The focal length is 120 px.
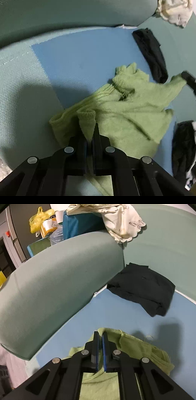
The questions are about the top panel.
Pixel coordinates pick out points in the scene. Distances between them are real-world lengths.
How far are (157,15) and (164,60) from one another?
253 millimetres

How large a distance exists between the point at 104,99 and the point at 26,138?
11.3 cm

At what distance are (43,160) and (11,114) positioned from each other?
0.179ft

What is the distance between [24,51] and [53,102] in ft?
0.228

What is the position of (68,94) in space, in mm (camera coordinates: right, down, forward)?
(-35, -4, 139)

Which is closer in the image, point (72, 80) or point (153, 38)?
point (72, 80)

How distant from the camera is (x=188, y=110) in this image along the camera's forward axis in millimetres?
571

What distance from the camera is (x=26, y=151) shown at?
3.42 inches

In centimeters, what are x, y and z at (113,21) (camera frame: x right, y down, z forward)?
(4.8, -21.1, 27.4)

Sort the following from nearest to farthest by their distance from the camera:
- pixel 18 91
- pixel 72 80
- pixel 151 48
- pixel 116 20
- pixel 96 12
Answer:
pixel 18 91 → pixel 72 80 → pixel 96 12 → pixel 116 20 → pixel 151 48

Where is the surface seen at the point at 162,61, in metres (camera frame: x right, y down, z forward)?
(0.254, -0.139, 0.398)

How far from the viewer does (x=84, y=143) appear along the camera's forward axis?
86mm

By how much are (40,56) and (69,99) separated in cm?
6.4

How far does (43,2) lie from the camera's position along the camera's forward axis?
85 mm

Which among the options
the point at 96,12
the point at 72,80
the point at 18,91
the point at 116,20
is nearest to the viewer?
the point at 18,91

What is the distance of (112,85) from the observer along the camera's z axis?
191 mm

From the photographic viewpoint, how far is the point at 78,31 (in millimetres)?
183

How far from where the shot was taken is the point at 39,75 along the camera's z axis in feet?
0.382

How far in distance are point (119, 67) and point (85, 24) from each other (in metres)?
0.111

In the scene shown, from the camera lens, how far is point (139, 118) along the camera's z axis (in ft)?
0.572

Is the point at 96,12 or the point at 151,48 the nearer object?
the point at 96,12

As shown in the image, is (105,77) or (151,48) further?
(151,48)

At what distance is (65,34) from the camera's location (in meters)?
0.160
